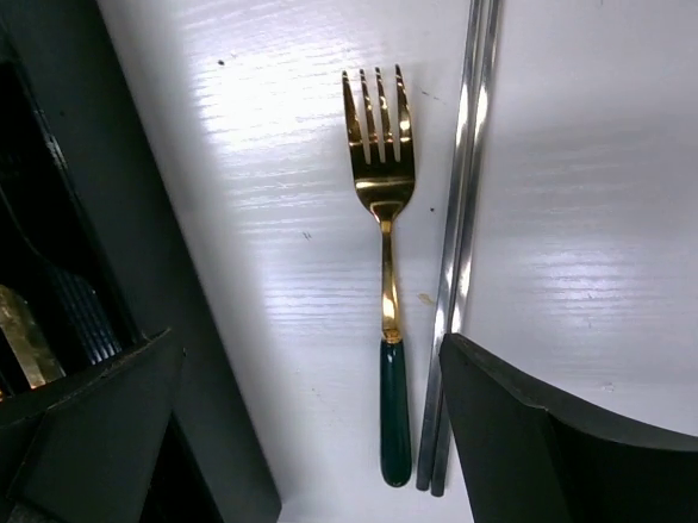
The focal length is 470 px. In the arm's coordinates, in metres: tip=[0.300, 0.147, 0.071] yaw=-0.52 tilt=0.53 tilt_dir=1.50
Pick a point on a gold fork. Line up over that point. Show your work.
Gold fork: pixel (384, 179)
Where the gripper would land: (348, 275)
Offset right in the image ≈ 0.014 m
Offset up in the image ≈ 0.042 m
Image right, in the arm's axes = (cos(yaw), sin(yaw)) = (cos(-0.52), sin(-0.52)) = (0.868, -0.497)
Image up, in the arm's axes = (-sin(yaw), cos(yaw)) = (0.497, 0.868)
Move = offset right · image right + offset up · image up = 0.014 · (0.868, -0.497) + 0.042 · (0.497, 0.868) = (0.033, 0.029) m
Goal = tip + move = (0.300, 0.147) + (0.033, 0.029) = (0.333, 0.176) m
Distance to move = √(0.033² + 0.029²) = 0.044 m
Lined up before the move (within 0.02 m)? 0.044 ≥ 0.02, so no
